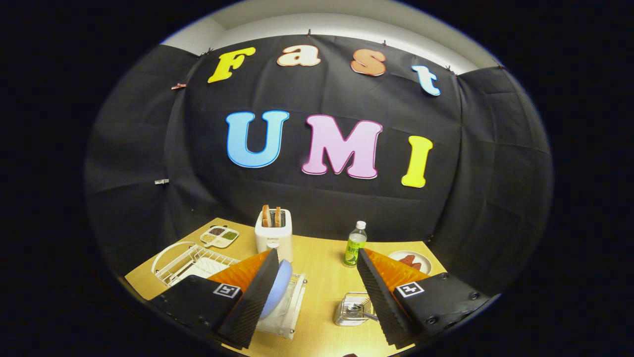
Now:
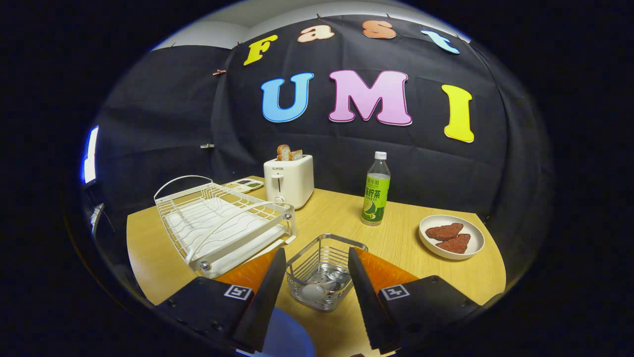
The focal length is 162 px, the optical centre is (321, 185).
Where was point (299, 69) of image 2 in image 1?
[274, 103]
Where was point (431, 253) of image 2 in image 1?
hidden
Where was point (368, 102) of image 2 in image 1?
[341, 155]
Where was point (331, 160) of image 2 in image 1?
[301, 208]
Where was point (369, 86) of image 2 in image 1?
[345, 138]
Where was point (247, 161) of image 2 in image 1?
[207, 200]
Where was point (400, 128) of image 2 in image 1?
[365, 181]
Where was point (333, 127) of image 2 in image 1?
[304, 178]
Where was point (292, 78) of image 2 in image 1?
[264, 115]
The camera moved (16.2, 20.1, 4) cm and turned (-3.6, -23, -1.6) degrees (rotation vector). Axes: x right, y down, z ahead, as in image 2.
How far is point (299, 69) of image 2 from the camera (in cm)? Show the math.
Match in image 1: (274, 103)
Lens distortion: too large to triangulate
Depth ≈ 60.8 cm
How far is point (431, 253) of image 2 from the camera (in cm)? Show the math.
Match in image 1: hidden, so can't triangulate
Depth ≈ 25.6 cm
